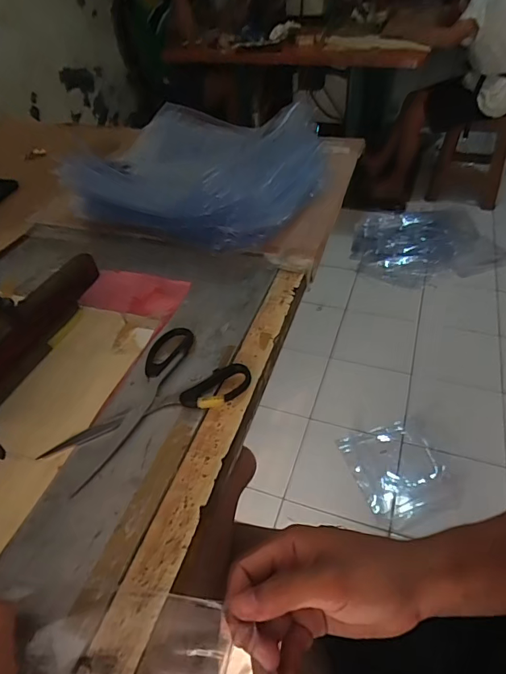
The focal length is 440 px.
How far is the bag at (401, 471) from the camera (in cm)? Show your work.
Opposite edges: (377, 427), (424, 519)
True size across the view: about 31.1 cm
Apparent size = sqrt((424 - 377)^2 + (519 - 427)^2) = 103 px
Distance = focal length * true size / apparent size = 440 * 31.1 / 103 = 132.9 cm
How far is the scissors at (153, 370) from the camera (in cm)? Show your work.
Opposite edges: (71, 494), (250, 385)
True size across the view: about 19.5 cm
Apparent size = sqrt((250 - 71)^2 + (494 - 385)^2) = 210 px
Distance = focal length * true size / apparent size = 440 * 19.5 / 210 = 40.9 cm
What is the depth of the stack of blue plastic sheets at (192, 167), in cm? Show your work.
Opposite edges: (60, 178), (325, 174)
True size across the view: about 40.3 cm
Apparent size = sqrt((325 - 60)^2 + (178 - 174)^2) = 265 px
Distance = focal length * true size / apparent size = 440 * 40.3 / 265 = 66.9 cm
